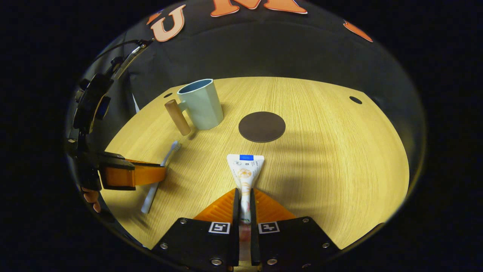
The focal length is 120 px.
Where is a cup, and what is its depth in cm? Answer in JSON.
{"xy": [200, 104], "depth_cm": 19.7}
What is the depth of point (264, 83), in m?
0.37
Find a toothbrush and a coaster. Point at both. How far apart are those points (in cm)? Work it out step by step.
Toothbrush: at (149, 198), depth ≈ 13.5 cm
Coaster: at (261, 126), depth ≈ 22.3 cm
Offset in the image plane ≈ 24.2 cm
Depth offset = 22.3 - 13.5 = 8.8 cm
Total distance = sqrt(offset in the image plane^2 + depth offset^2) = sqrt(24.2^2 + 8.8^2) = 25.8 cm
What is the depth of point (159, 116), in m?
0.35
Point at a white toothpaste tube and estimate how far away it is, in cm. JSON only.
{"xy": [245, 172], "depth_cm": 14.5}
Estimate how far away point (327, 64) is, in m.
0.27
